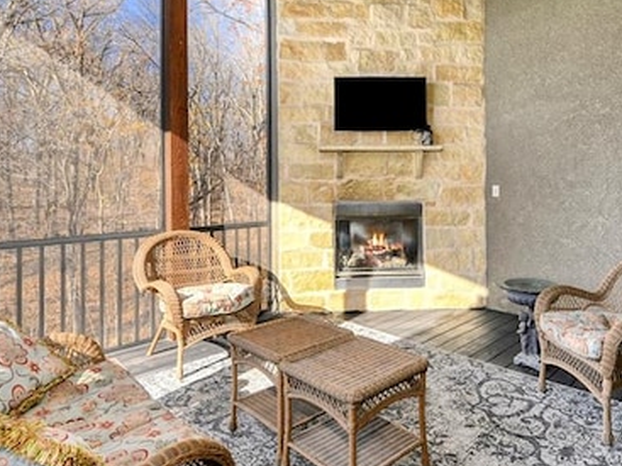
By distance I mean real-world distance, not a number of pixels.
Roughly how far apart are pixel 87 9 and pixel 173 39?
0.57m

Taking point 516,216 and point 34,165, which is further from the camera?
point 516,216

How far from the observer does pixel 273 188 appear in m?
4.35

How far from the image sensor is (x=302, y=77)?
13.7 feet

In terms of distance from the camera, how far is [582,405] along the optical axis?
2371 millimetres

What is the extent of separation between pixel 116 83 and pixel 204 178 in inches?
38.1

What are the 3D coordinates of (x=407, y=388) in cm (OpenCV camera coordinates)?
(41, 64, 192)

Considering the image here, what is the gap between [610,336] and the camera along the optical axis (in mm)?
2063

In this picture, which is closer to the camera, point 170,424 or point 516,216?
point 170,424

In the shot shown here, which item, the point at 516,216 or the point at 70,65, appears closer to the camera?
the point at 70,65

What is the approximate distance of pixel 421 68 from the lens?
4084 millimetres

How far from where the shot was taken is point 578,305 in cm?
281

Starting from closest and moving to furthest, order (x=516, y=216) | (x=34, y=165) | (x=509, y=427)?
(x=509, y=427) → (x=34, y=165) → (x=516, y=216)

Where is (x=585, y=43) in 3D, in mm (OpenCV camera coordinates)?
(2193, -1513, 3349)

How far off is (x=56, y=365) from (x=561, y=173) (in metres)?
3.58

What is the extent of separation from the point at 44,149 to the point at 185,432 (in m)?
2.49

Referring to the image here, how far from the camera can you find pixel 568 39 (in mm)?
3455

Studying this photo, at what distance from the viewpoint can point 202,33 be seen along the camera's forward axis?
3912mm

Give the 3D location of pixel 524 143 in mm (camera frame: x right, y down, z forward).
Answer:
(1882, -788, 3813)

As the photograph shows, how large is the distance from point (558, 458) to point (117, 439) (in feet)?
5.76

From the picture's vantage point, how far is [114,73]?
3510mm

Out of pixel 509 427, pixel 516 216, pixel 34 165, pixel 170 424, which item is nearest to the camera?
pixel 170 424

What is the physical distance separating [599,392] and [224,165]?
324cm
